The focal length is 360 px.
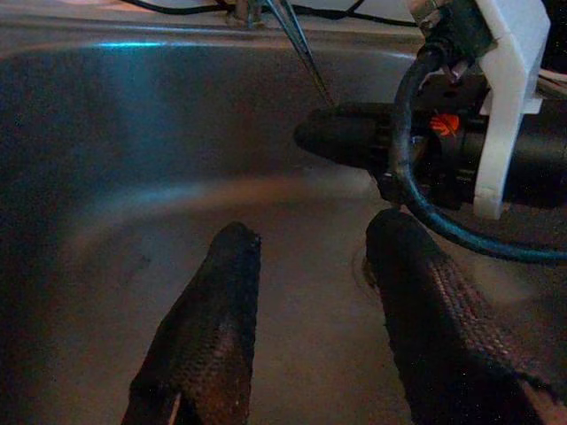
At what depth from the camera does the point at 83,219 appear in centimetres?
30.4

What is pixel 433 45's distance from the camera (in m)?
0.133

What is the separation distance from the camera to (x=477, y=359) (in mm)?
56

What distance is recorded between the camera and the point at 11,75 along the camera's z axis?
0.752 ft

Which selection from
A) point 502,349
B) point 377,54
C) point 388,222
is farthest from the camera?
point 377,54

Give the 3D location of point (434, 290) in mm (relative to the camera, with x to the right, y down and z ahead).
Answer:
(28, 15, 67)

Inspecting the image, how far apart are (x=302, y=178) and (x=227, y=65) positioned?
6.02 inches

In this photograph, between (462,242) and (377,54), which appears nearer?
(462,242)

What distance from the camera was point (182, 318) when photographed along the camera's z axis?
2.57 inches

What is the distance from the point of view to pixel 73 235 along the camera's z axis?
292 millimetres

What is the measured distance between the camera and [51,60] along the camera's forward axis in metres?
0.252

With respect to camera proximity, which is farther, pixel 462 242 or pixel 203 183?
pixel 203 183

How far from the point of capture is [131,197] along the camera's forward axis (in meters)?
0.341

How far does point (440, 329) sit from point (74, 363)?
9.90 inches

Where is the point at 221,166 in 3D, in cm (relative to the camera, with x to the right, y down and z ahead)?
(-6.9, -4.9, 37.9)

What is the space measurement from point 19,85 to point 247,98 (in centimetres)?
18.3

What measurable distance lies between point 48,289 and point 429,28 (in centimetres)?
28.5

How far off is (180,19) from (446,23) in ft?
0.895

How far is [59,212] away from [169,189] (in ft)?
0.339

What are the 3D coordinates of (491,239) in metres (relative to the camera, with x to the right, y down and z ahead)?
(0.072, 0.009, 0.126)

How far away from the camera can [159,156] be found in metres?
0.342

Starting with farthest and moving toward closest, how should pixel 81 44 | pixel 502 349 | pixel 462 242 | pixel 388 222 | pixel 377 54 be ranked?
1. pixel 377 54
2. pixel 81 44
3. pixel 462 242
4. pixel 388 222
5. pixel 502 349

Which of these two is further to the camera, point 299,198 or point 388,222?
point 299,198
